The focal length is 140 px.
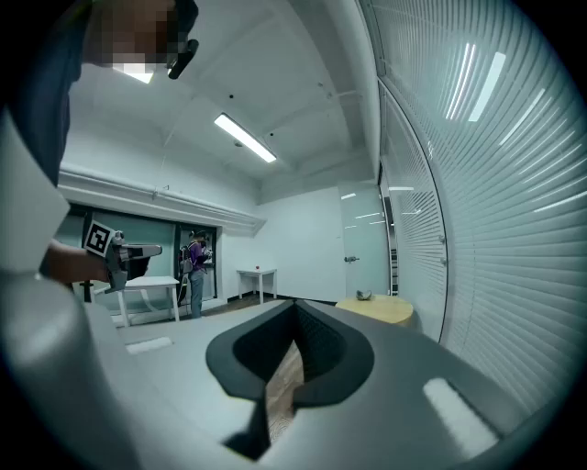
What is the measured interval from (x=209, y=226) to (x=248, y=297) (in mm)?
2013

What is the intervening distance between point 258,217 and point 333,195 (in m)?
1.802

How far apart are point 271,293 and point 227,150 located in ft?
11.630

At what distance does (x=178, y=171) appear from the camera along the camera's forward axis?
201.0 cm

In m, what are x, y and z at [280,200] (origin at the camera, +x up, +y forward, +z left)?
(0.818, 3.464, 0.367)

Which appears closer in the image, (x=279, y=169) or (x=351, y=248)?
(x=351, y=248)

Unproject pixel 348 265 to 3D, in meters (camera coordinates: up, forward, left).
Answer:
(-0.512, 2.035, -0.827)

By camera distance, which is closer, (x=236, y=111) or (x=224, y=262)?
(x=236, y=111)

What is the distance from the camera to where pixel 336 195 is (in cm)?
277.3

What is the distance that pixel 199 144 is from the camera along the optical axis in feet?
7.215

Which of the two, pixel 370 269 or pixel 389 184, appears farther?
pixel 370 269

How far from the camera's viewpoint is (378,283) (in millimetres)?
2079

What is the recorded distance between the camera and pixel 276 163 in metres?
3.240

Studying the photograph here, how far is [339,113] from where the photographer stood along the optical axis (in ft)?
5.767

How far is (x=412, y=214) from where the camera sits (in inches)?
36.09

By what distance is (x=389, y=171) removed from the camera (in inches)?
53.26

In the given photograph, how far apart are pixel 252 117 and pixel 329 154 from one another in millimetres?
1873

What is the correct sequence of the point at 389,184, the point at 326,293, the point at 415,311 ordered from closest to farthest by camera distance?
the point at 415,311
the point at 389,184
the point at 326,293

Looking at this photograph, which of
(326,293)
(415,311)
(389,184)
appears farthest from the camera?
(326,293)

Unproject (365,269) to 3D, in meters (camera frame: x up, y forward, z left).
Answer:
(-0.598, 2.071, -1.152)

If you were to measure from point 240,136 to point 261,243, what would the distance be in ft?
8.521

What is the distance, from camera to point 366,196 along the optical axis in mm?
2230

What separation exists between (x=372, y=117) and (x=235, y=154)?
2.624m
